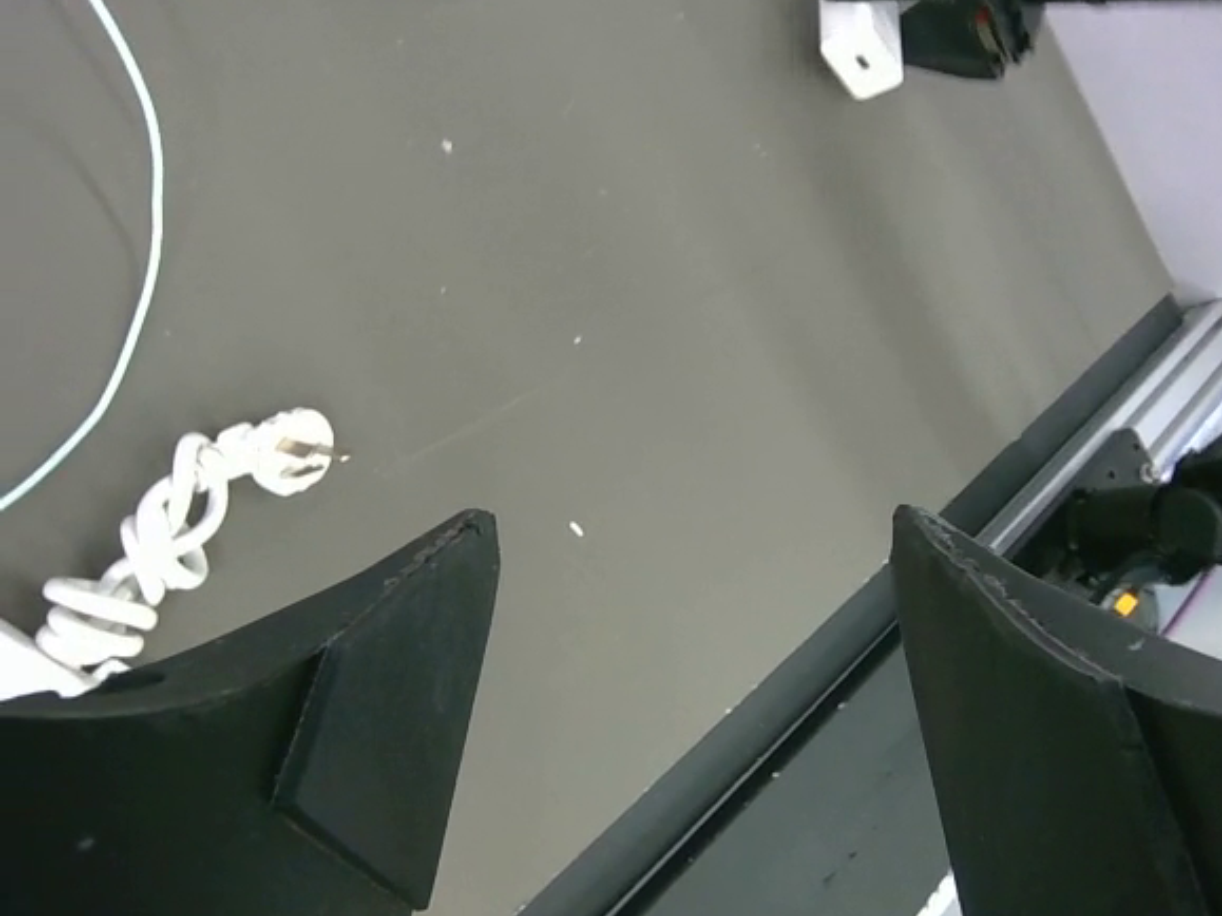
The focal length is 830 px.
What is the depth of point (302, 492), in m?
0.323
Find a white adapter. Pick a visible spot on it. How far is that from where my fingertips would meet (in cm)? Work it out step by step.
Where the fingertips would meet: at (691, 527), depth ≈ 14.9 cm
White adapter: at (860, 30), depth ≈ 45.0 cm
Ahead = object depth - fingertip depth = 45.0 - 14.9 = 30.1 cm
Right of the fingertips ≈ 9.5 cm
Down from the fingertips ≈ -23.4 cm
Distance = sqrt(ahead^2 + right^2 + down^2) = sqrt(30.1^2 + 9.5^2 + (-23.4)^2) = 39.3 cm
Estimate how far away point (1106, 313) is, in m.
0.632
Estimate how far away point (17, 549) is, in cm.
27.7
